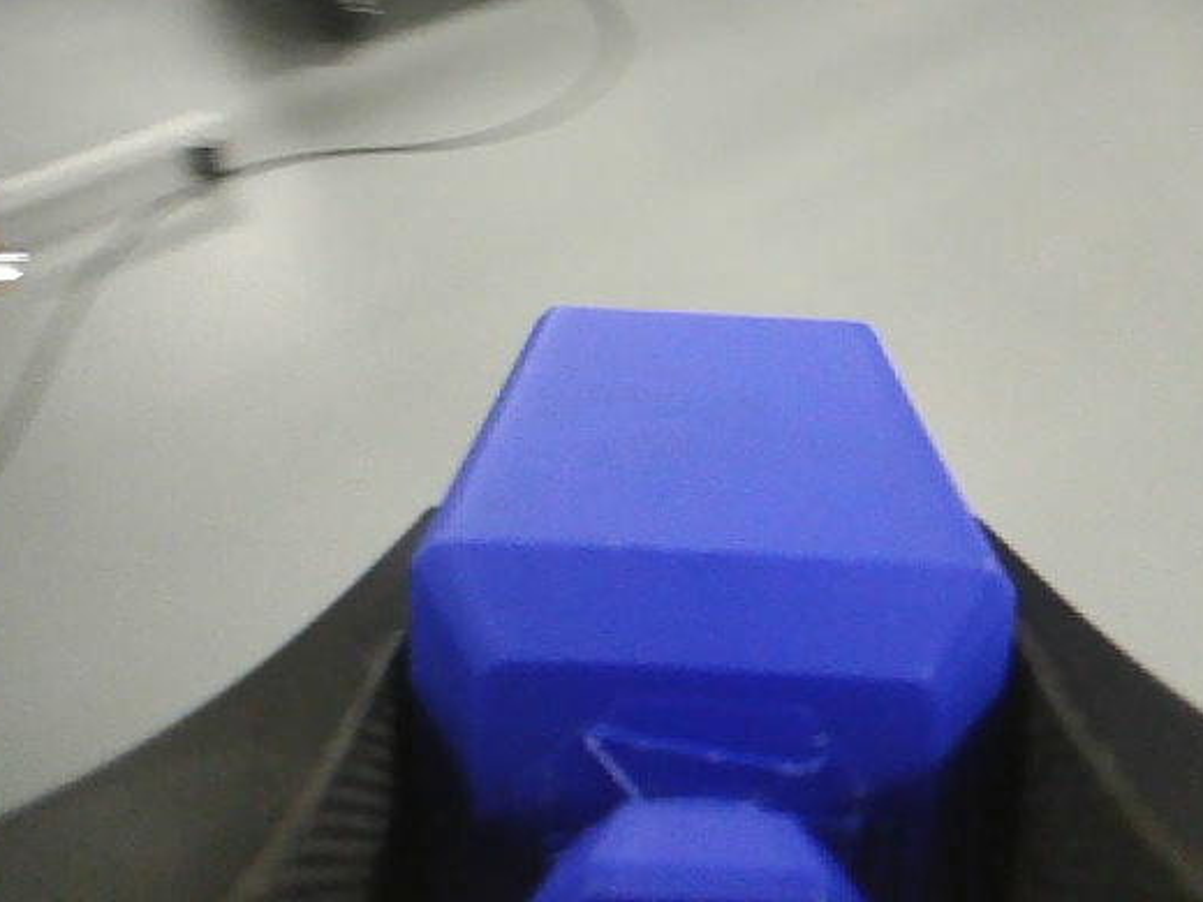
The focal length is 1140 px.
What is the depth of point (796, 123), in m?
1.77
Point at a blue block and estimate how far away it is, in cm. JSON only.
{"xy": [711, 577], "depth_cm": 9.0}
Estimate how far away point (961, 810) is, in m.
0.09
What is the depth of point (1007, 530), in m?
1.28
